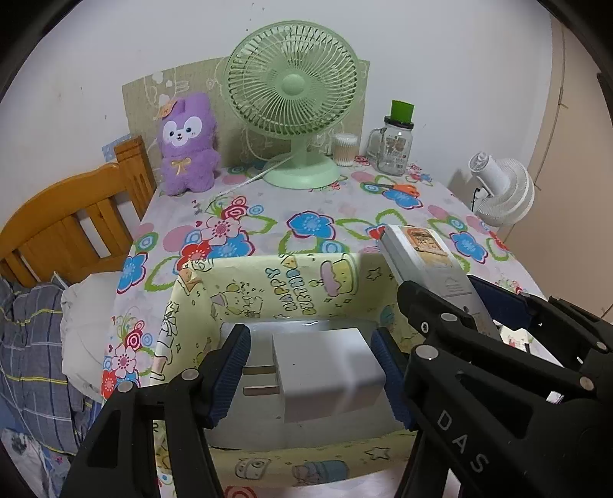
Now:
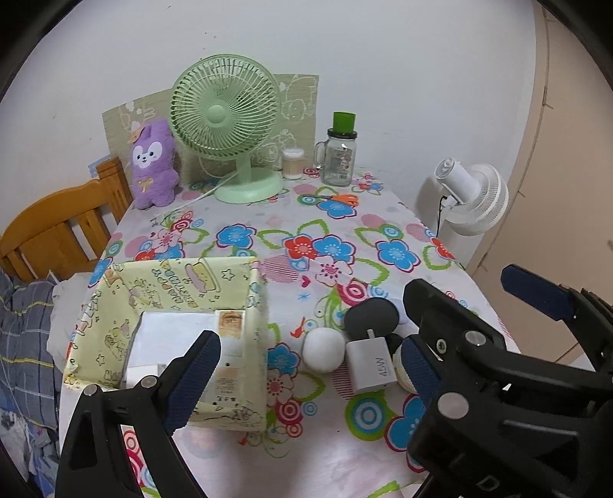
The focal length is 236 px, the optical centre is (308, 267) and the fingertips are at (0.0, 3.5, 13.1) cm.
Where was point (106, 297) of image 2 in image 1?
[185, 310]
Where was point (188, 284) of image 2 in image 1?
[316, 286]
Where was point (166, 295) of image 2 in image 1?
[274, 302]
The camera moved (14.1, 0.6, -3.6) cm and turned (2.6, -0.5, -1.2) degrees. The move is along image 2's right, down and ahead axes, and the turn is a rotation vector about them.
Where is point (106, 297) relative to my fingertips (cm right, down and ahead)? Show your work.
In image 1: (185, 310)
Lens distortion: too large to triangulate
Estimated depth ≈ 19.8 cm
Right of the camera ≈ -23.6 cm
Down from the camera ≈ 3.5 cm
Offset = (right, down, depth) - fingertips = (-23.6, 3.5, 19.8) - (0.0, 3.5, 13.1) = (-23.6, 0.0, 6.7) cm
Between the fingers? no
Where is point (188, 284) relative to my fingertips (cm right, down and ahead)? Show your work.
In image 1: (316, 286)
Lens distortion: too large to triangulate
Estimated depth ≈ 23.9 cm
Right of the camera ≈ -13.4 cm
Down from the camera ≈ 1.8 cm
Offset = (right, down, depth) - fingertips = (-13.4, 1.8, 23.9) - (0.0, 3.5, 13.1) = (-13.4, -1.7, 10.8) cm
Between the fingers? no
